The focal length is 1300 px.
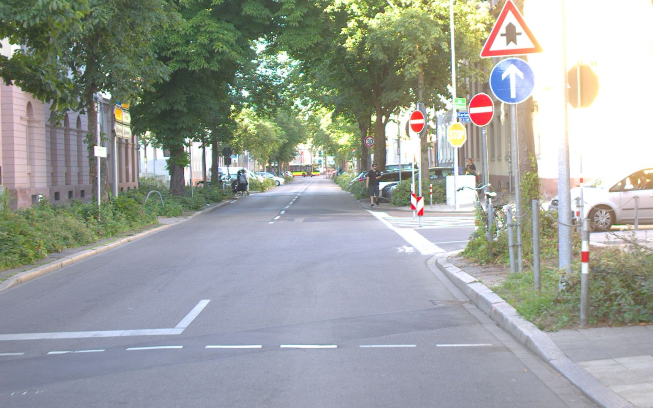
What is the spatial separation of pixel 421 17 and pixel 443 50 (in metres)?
5.65

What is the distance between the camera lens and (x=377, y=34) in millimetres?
54944

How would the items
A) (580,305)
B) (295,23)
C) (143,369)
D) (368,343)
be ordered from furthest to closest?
(295,23), (580,305), (368,343), (143,369)

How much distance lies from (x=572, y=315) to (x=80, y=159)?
165 ft

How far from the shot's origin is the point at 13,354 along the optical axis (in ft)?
38.2

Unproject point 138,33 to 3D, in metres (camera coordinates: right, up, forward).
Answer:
(-4.89, 4.41, 33.88)

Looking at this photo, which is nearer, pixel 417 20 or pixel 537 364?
pixel 537 364

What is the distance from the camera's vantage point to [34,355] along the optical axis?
37.9ft

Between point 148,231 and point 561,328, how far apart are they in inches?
887

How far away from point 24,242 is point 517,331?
39.8ft

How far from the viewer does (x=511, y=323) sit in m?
13.4

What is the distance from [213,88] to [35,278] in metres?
32.3

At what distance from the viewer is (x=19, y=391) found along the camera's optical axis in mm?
9469

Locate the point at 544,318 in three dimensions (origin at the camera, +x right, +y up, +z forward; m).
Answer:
(2.13, -1.11, 12.74)

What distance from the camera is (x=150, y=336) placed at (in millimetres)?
12585

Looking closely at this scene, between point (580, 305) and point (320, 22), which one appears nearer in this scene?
point (580, 305)

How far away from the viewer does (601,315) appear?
12.3m

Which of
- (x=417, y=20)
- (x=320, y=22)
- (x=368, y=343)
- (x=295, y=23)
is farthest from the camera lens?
(x=295, y=23)

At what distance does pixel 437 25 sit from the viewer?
48187 mm

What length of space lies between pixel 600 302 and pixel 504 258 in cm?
689

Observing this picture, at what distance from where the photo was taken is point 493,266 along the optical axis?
1866 centimetres

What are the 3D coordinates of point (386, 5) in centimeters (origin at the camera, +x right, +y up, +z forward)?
(239, 785, 5185)

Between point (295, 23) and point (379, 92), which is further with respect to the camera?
point (379, 92)
